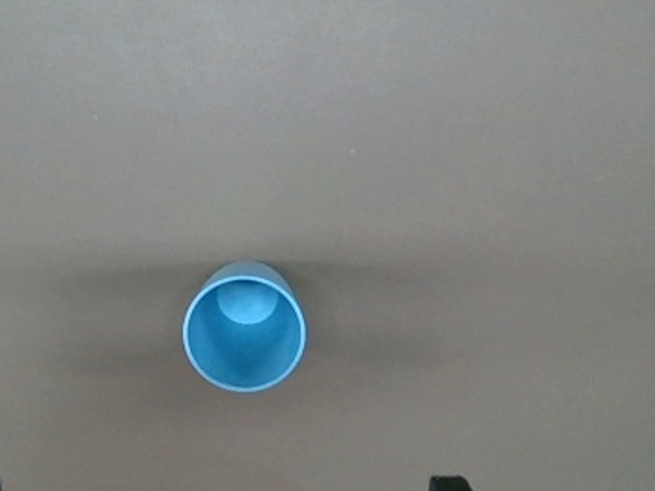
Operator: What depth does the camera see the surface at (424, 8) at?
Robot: about 53.4 cm
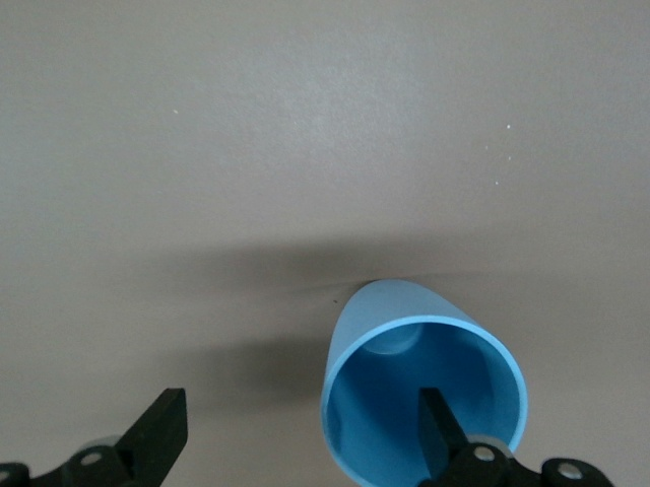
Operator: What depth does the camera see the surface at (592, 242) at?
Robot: about 23.7 cm
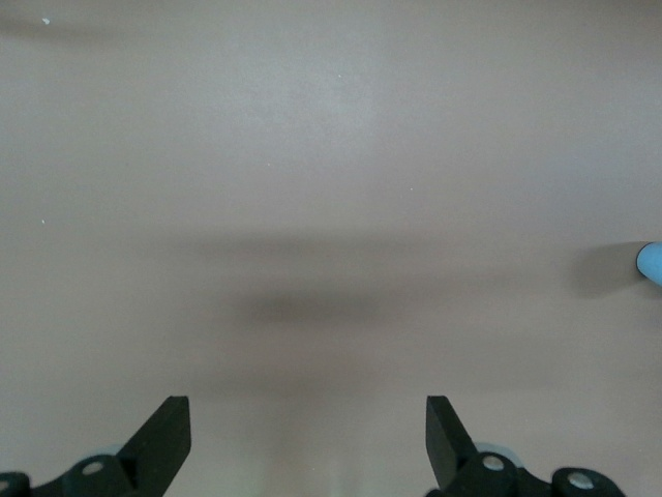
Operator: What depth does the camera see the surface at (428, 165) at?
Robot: about 54.1 cm
